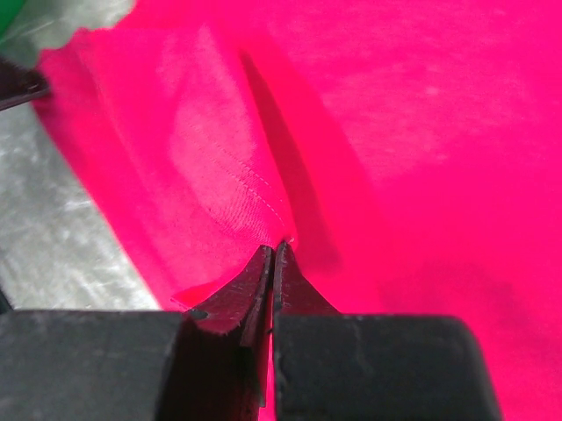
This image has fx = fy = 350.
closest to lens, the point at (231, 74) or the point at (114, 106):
point at (231, 74)
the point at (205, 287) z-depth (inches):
9.0
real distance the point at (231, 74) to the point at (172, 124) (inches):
1.9
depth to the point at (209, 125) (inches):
7.8
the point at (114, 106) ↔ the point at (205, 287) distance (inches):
5.2
